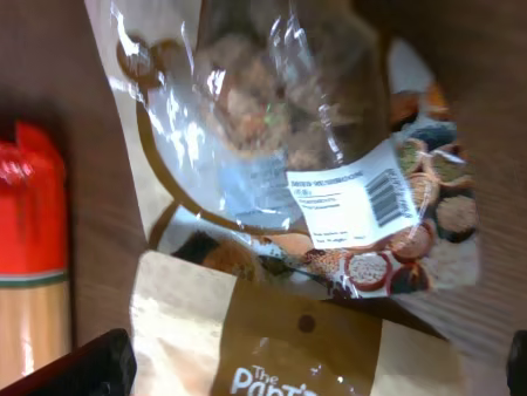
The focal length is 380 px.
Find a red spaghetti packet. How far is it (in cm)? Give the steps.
Pixel: (9, 230)
Endpoints: (8, 142), (8, 286)
Size in the image = 286 − 142 = 144 px
Actual size ≈ 6.2 cm
Depth = focal length × actual size ÷ size in the image = 380 × 6.2 ÷ 144 = 16.4 cm
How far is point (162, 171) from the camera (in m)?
0.180
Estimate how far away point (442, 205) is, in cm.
14.9
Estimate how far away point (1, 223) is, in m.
0.159
